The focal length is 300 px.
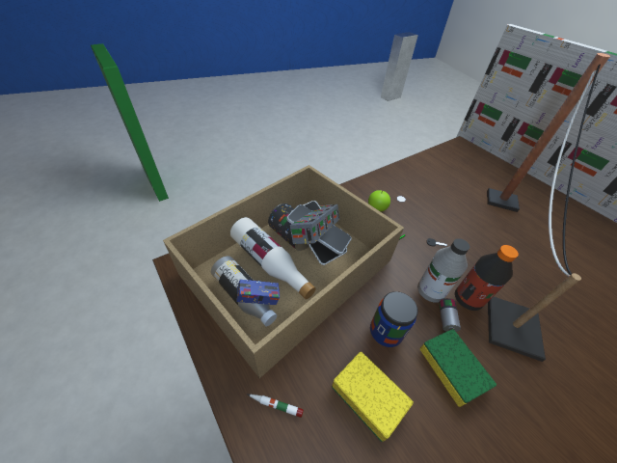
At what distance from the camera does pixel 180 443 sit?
43.91 inches

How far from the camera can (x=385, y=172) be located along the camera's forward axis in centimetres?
98.7

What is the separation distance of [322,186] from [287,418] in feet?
1.689

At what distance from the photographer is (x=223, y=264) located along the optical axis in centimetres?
63.3

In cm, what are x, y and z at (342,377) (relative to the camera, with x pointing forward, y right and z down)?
(51.4, 5.9, 25.1)

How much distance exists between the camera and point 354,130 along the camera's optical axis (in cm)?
274.8

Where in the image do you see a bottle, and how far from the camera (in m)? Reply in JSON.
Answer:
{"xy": [270, 256], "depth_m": 0.608}

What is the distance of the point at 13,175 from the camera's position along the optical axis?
82.47 inches

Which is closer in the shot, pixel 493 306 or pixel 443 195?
pixel 493 306

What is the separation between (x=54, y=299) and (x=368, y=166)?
2.130 m

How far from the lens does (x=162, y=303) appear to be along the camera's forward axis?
1.493 metres

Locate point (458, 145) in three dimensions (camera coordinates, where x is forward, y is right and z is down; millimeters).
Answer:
(1126, 564, -325)

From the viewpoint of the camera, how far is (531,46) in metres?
0.883

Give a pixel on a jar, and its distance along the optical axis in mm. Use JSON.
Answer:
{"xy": [393, 318], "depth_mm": 520}

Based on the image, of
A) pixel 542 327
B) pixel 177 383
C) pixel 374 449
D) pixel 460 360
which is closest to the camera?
pixel 374 449

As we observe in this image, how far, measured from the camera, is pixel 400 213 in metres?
0.855

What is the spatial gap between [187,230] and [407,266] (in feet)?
1.671

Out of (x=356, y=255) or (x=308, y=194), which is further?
(x=308, y=194)

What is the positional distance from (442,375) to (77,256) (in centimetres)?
189.4
